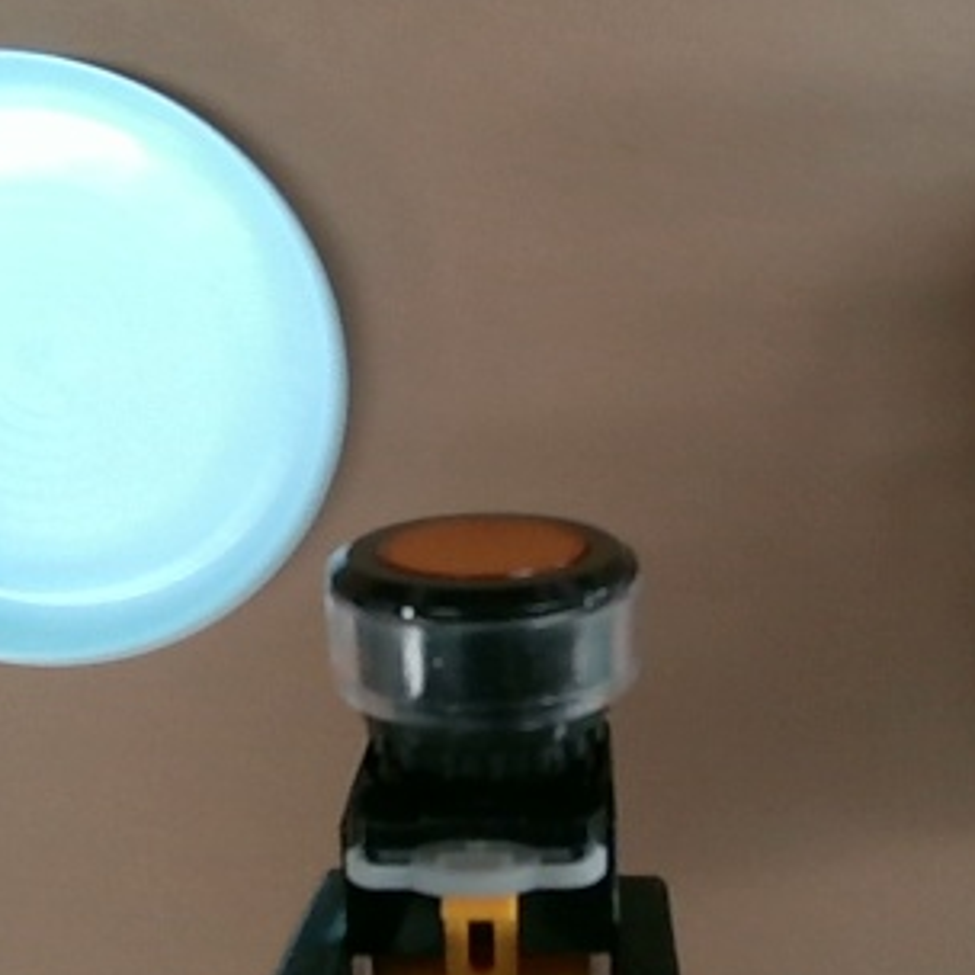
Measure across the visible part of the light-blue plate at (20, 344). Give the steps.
Actual size ≈ 18.5 cm
Edges: (16, 52), (16, 659)
Apparent size = 659 − 52 = 607 px
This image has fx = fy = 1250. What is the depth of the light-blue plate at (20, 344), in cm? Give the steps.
Depth = focal length × actual size ÷ apparent size = 1250 × 18.5 ÷ 607 = 38.1 cm
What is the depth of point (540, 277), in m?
0.41
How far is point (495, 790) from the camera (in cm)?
13.1
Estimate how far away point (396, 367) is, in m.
0.41
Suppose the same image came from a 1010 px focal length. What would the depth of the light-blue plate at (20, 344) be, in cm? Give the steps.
Depth = focal length × actual size ÷ apparent size = 1010 × 18.5 ÷ 607 = 30.8 cm
